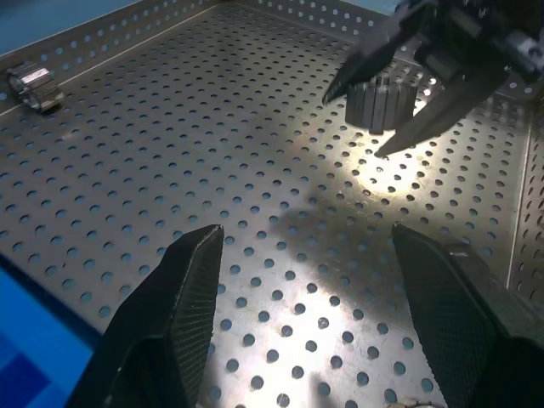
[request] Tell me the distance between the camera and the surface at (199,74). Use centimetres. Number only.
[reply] 33.7
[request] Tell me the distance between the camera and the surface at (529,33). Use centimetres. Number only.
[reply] 16.0
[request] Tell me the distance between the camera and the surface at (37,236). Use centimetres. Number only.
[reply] 20.7
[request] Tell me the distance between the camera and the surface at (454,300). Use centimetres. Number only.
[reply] 7.2
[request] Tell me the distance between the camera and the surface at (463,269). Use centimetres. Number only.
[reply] 7.2
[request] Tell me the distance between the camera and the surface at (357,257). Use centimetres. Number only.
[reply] 21.5
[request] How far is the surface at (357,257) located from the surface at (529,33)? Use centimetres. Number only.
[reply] 14.7
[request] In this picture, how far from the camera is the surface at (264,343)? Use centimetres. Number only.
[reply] 17.7
